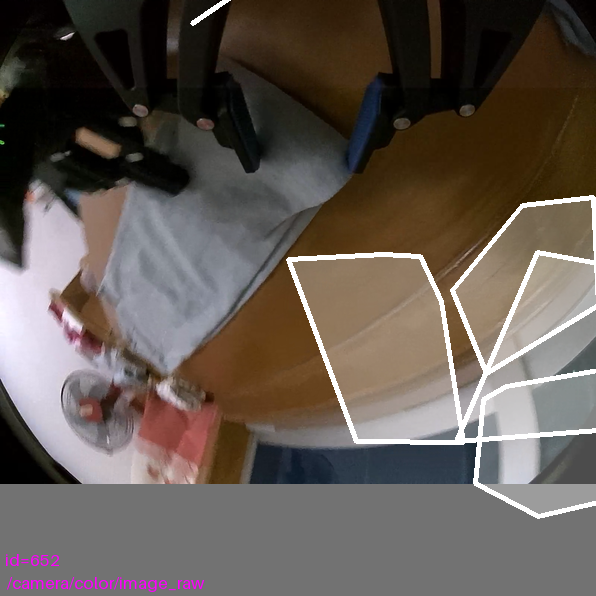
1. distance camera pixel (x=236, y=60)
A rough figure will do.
12 centimetres
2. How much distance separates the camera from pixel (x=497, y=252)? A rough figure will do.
15 centimetres
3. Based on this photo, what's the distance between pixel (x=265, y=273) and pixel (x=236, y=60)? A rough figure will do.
18 centimetres
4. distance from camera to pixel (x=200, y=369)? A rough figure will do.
40 centimetres
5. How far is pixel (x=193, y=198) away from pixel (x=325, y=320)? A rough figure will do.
18 centimetres
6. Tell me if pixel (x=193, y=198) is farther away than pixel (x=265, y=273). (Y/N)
N
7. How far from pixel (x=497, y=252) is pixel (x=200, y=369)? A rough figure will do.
56 centimetres
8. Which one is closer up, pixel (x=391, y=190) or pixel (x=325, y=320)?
pixel (x=391, y=190)
